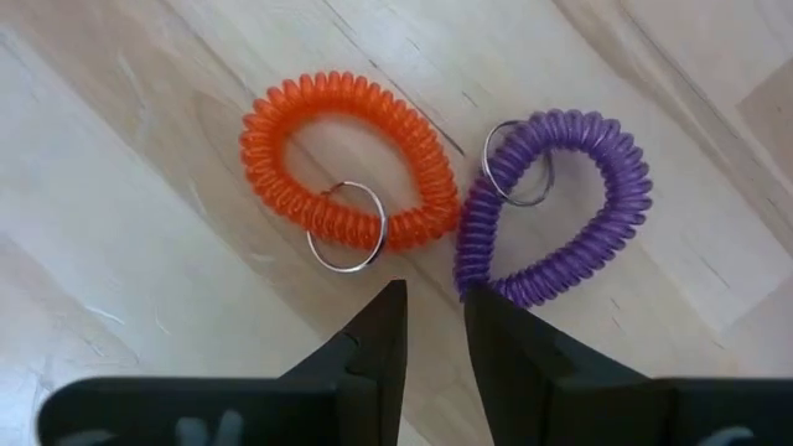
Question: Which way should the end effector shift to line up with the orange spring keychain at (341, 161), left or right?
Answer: Left.

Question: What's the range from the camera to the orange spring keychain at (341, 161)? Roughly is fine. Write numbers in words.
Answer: Eleven centimetres.

